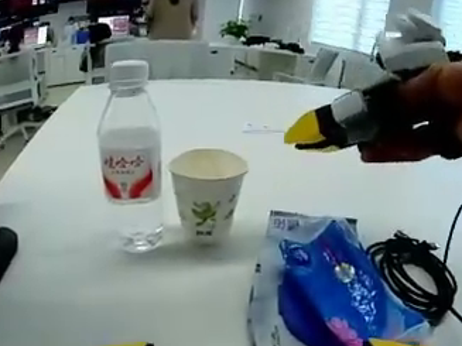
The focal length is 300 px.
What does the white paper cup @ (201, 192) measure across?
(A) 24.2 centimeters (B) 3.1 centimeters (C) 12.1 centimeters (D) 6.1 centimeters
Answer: D
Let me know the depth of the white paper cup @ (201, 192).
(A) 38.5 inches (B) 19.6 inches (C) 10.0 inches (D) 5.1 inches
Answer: C
